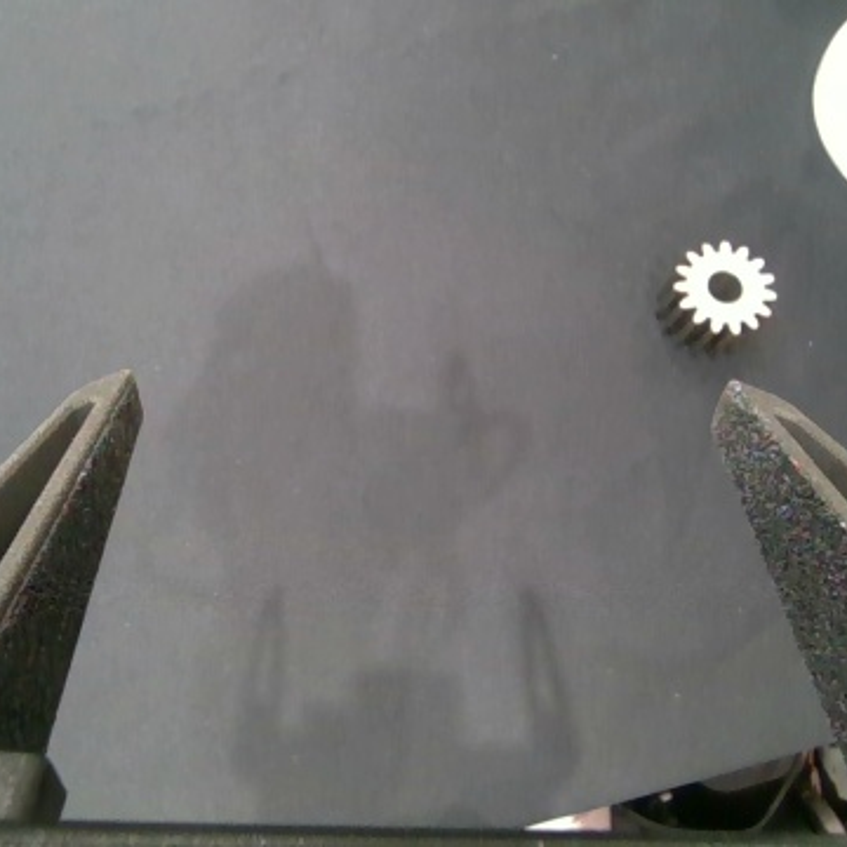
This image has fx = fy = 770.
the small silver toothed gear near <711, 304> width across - 0.040 meters
